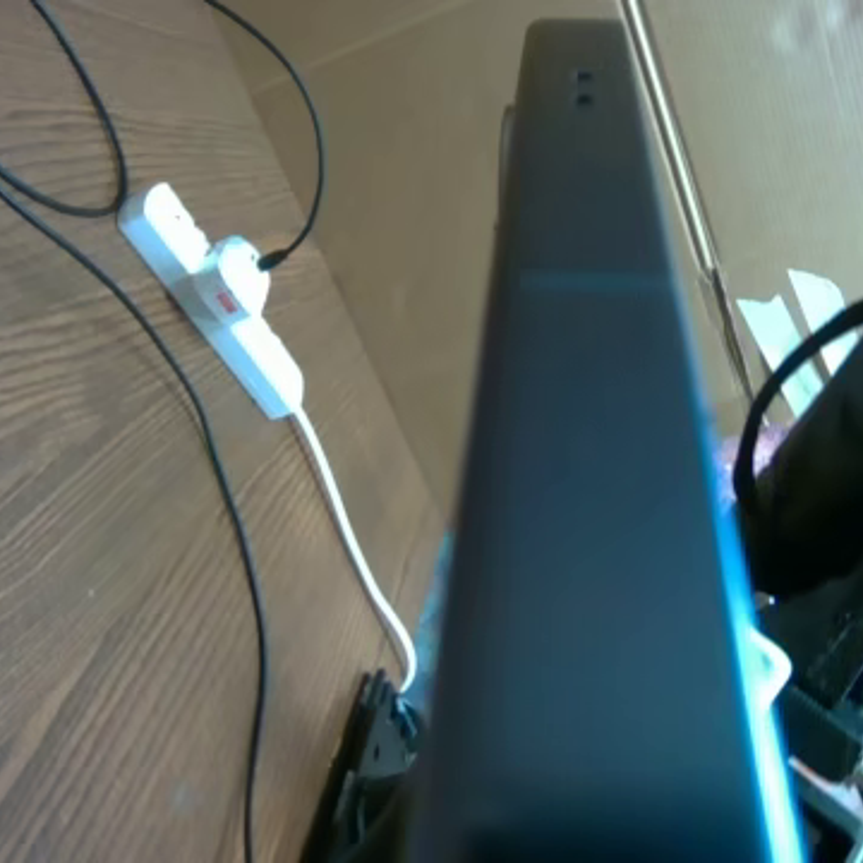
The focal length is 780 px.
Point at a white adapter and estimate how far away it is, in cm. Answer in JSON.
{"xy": [214, 279], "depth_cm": 56.8}
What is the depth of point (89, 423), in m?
0.445
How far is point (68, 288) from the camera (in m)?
0.467
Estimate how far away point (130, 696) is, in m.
0.405
